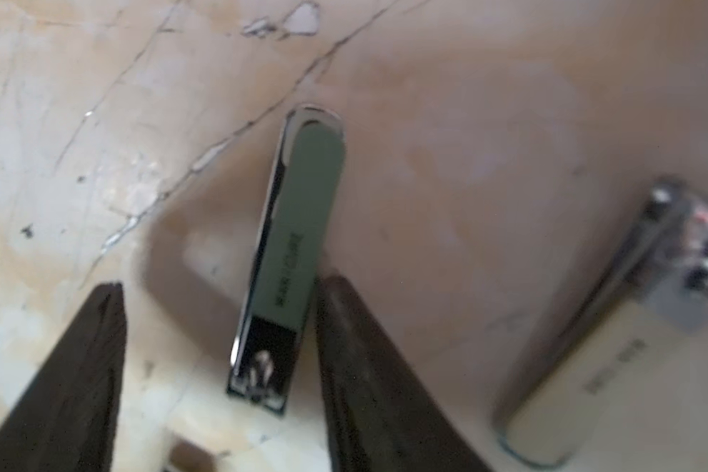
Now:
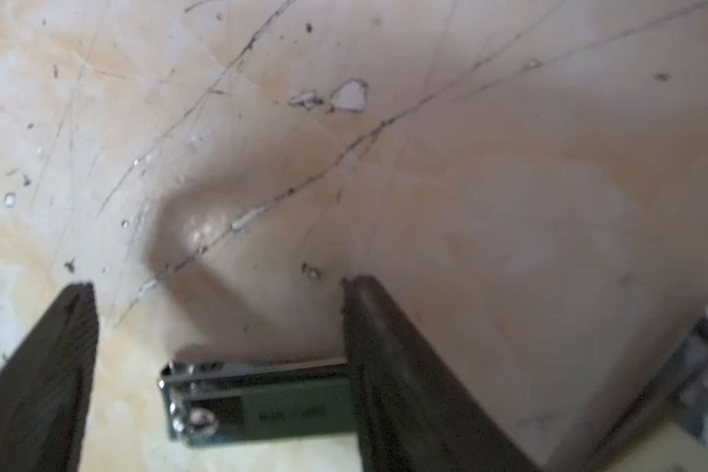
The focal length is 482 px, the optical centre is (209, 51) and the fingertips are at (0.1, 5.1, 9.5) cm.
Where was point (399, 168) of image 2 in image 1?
[356, 87]
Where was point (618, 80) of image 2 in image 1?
out of view
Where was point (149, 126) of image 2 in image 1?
[99, 74]
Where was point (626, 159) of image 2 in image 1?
[574, 52]
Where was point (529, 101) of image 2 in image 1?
[478, 5]
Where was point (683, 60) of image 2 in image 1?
out of view
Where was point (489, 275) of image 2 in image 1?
[449, 183]
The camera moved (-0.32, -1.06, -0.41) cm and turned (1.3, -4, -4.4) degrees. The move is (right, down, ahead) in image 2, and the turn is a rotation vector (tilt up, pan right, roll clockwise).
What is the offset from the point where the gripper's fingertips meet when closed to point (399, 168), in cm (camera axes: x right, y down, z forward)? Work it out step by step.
In image 1: (356, 87)
Lens distortion: small, but non-square pixels can throw off triangulation
Depth by eye: about 9.5 cm
Right of the camera: about 3.7 cm
Down from the camera: about 2.1 cm
From the fingertips = (right, down, depth) - fingertips = (3.7, 2.1, 9.5) - (0.1, 5.1, 9.5) = (3.6, -3.0, 0.0) cm
Between the fingers? no
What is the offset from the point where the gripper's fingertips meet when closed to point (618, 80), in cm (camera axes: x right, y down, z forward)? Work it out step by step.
In image 1: out of view, so can't triangulate
Depth by eye: about 8.4 cm
Right of the camera = (x - centre x) * depth / focal length = (618 - 209) * 8.4 / 482 = 7.1 cm
Down from the camera = (y - centre y) * depth / focal length = (80 - 51) * 8.4 / 482 = 0.5 cm
From the fingertips = (right, down, depth) - fingertips = (7.1, 0.5, 8.4) - (0.1, 5.1, 9.5) = (7.0, -4.6, -1.1) cm
Between the fingers? no
